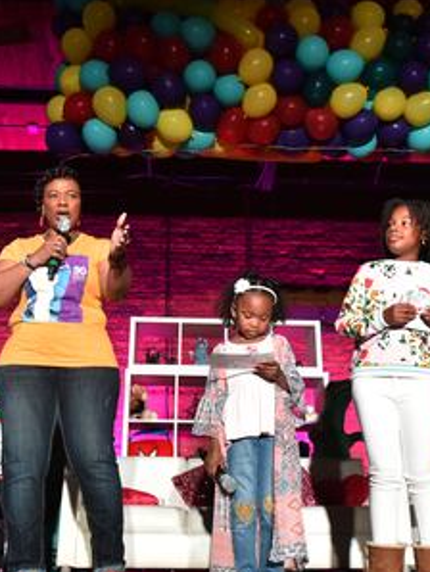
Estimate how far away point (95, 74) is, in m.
4.12
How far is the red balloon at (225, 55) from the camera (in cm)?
417.6
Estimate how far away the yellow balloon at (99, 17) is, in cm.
412.5
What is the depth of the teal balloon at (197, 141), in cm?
425.4
